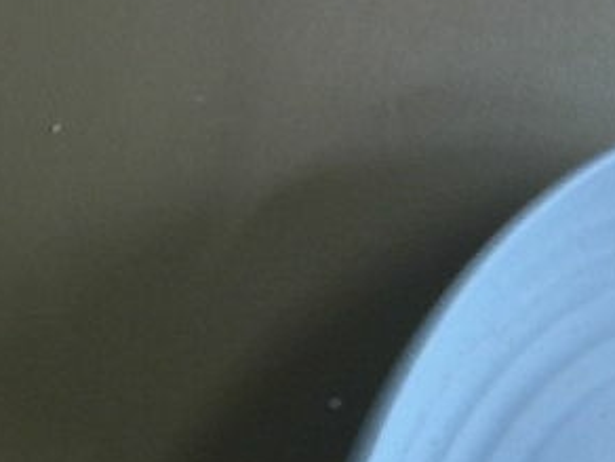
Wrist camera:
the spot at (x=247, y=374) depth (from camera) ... 7 inches
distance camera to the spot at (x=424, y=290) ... 8 inches
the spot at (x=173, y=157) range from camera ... 7 inches
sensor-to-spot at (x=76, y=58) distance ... 7 inches
